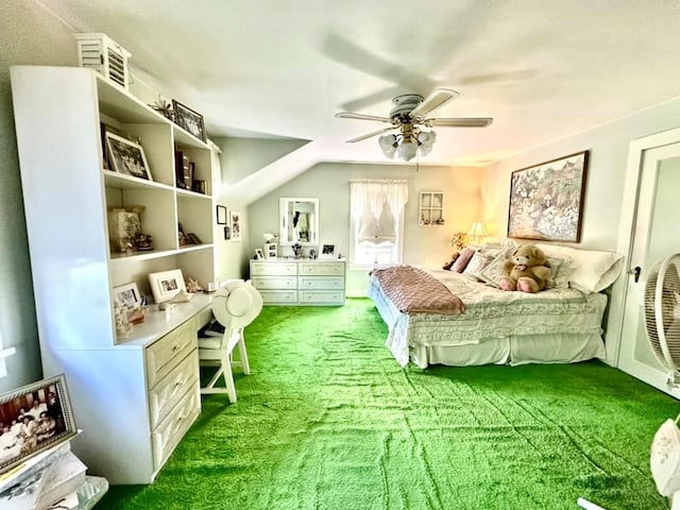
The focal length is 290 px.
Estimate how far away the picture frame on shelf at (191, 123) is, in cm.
199.6
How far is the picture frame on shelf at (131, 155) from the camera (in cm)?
155.3
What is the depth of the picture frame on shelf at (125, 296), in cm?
172.9
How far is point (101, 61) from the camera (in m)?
1.266
